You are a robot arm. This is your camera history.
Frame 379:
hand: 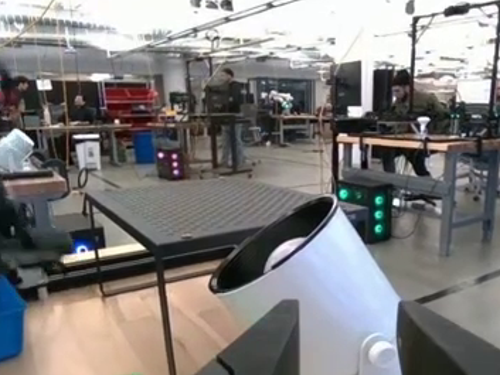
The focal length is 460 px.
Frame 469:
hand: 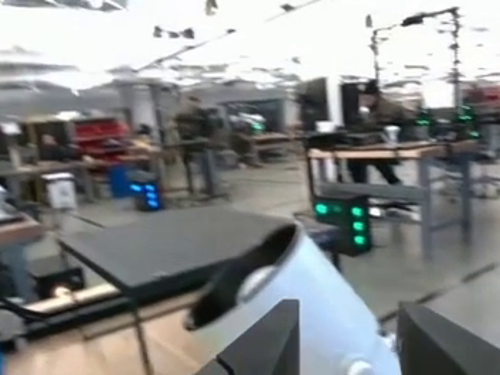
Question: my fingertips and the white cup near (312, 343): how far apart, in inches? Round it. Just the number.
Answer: 7

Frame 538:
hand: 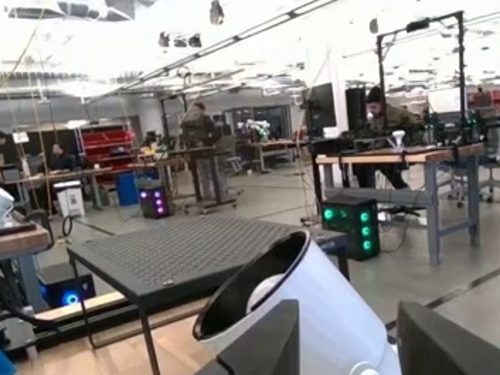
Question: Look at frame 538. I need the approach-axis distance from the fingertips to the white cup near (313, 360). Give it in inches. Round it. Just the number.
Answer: 6

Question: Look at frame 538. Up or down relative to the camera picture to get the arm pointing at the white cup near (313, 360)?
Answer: down

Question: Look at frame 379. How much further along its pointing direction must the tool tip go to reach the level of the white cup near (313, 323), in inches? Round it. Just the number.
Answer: 6

